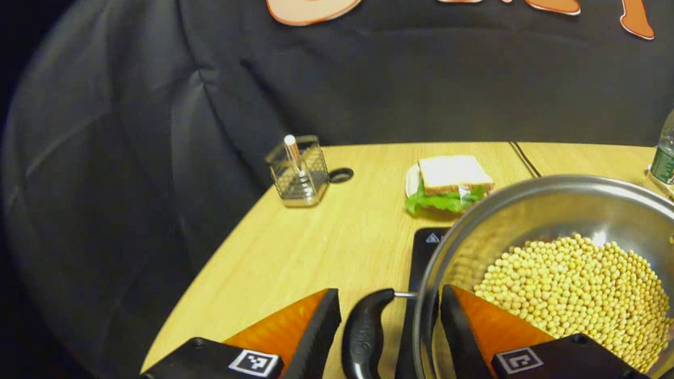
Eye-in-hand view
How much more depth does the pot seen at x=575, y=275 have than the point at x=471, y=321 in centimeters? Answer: approx. 3.9 cm
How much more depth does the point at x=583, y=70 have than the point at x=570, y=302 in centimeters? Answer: approx. 18.1 cm
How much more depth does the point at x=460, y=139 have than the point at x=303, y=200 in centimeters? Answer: approx. 13.3 cm
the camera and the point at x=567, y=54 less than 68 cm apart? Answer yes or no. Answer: yes
